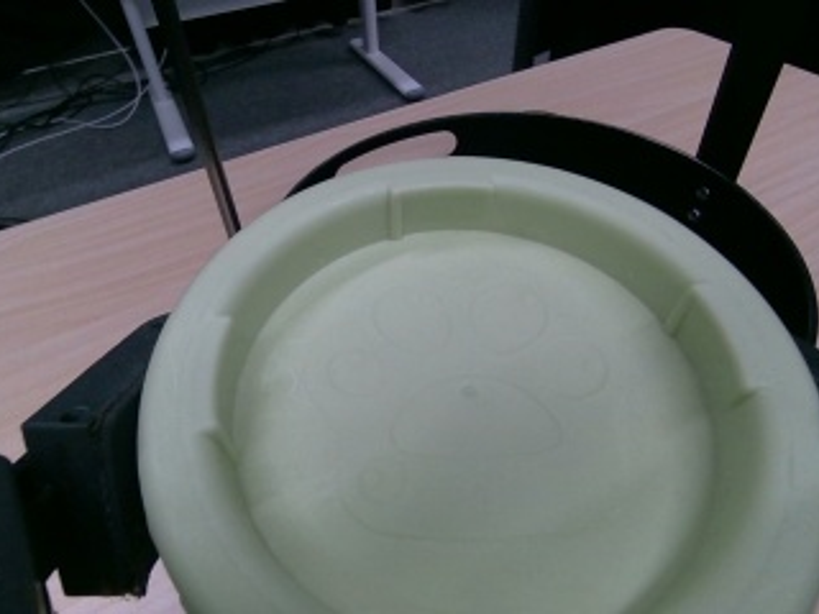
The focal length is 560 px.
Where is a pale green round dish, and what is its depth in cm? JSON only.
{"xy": [482, 410], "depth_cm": 7.4}
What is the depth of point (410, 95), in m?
1.840
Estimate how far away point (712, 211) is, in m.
0.304
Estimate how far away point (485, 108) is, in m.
0.442
